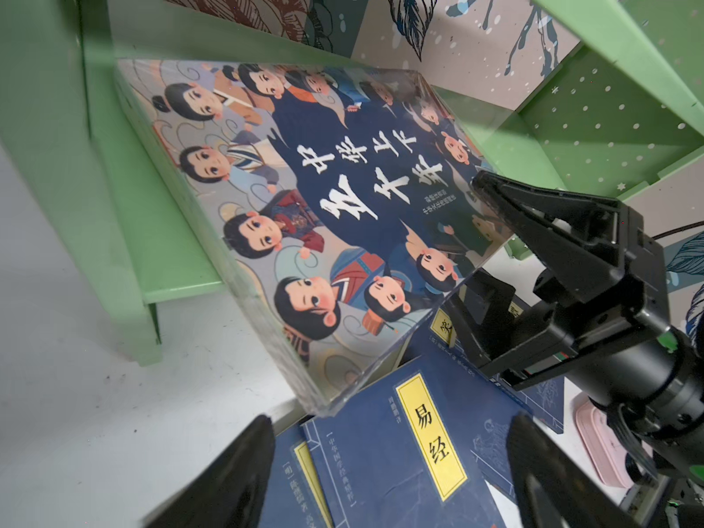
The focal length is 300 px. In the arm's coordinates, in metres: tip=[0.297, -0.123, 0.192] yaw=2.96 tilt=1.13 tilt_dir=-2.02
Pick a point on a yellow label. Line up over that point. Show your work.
Yellow label: pixel (445, 468)
Where the gripper would land: (357, 435)
Offset right in the picture ≈ 0.145 m
Offset up in the picture ≈ -0.008 m
Picture right, in the arm's axes = (cos(yaw), sin(yaw)) = (cos(2.96), sin(2.96)) = (-0.984, 0.181)
Picture up, in the arm's axes = (-sin(yaw), cos(yaw)) = (-0.181, -0.984)
Move = offset right · picture right + offset up · picture up = 0.145 · (-0.984, 0.181) + (-0.008) · (-0.181, -0.984) = (-0.141, 0.034) m
Goal = tip + move = (0.297, -0.123) + (-0.141, 0.034) = (0.156, -0.089) m
Length of the move = √((-0.141)² + 0.034²) = 0.145 m
Already lined up (within 0.02 m)? 0.145 ≥ 0.02, so no
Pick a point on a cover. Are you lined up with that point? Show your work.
Cover: pixel (317, 166)
Where the gripper would land: (357, 435)
Offset right in the picture ≈ -0.032 m
Offset up in the picture ≈ 0.123 m
Picture right, in the arm's axes = (cos(yaw), sin(yaw)) = (cos(2.96), sin(2.96)) = (-0.984, 0.181)
Picture up, in the arm's axes = (-sin(yaw), cos(yaw)) = (-0.181, -0.984)
Move = offset right · picture right + offset up · picture up = -0.032 · (-0.984, 0.181) + 0.123 · (-0.181, -0.984) = (0.009, -0.127) m
Goal = tip + move = (0.297, -0.123) + (0.009, -0.127) = (0.306, -0.250) m
Length of the move = √(0.009² + (-0.127)²) = 0.127 m
Lined up (within 0.02 m)? 0.127 ≥ 0.02, so no
